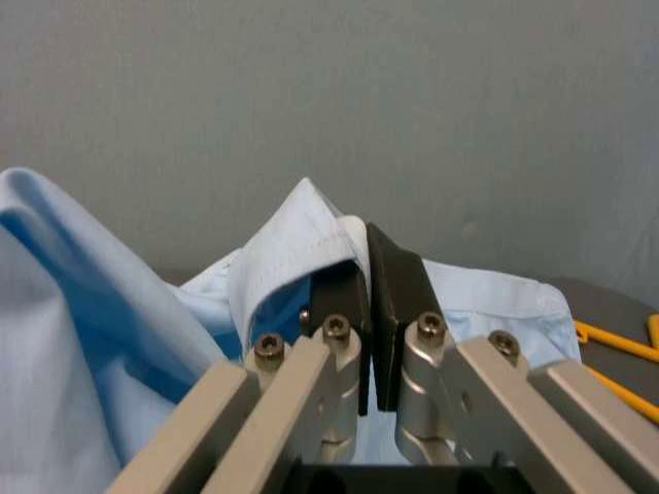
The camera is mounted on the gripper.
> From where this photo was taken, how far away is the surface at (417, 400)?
9.3cm
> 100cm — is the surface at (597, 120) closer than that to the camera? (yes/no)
yes
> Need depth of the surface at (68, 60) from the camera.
33.5cm
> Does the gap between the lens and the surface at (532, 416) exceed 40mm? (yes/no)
yes
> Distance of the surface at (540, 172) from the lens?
47.3cm
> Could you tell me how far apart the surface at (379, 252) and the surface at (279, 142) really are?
30.6cm
